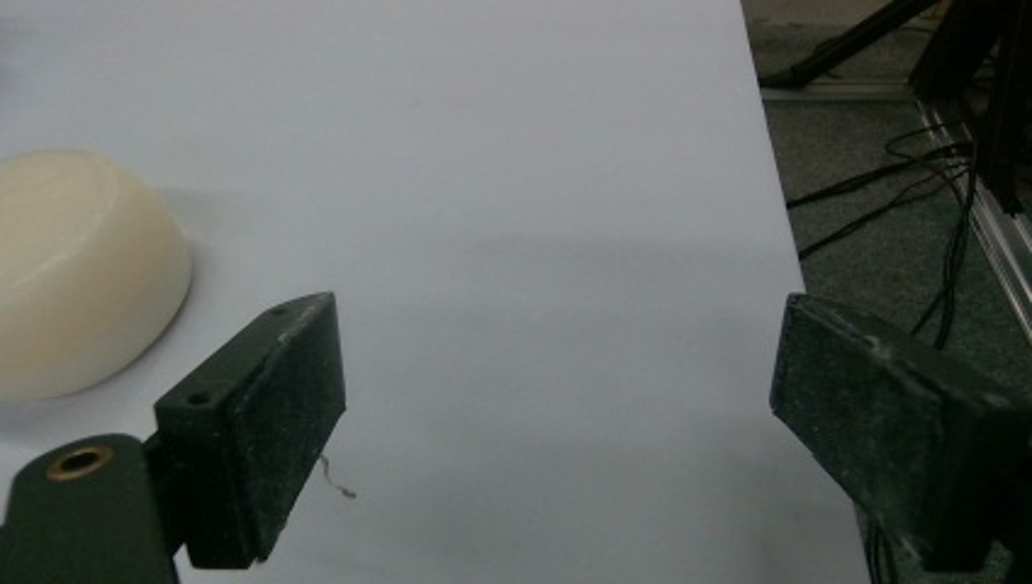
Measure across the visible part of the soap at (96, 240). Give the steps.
Physical size ≈ 5.9 cm
Opposite edges: (96, 156), (96, 383)
Size in the image = 383 - 156 = 227 px
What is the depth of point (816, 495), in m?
0.102
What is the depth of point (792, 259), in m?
0.136
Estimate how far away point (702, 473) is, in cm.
10.6
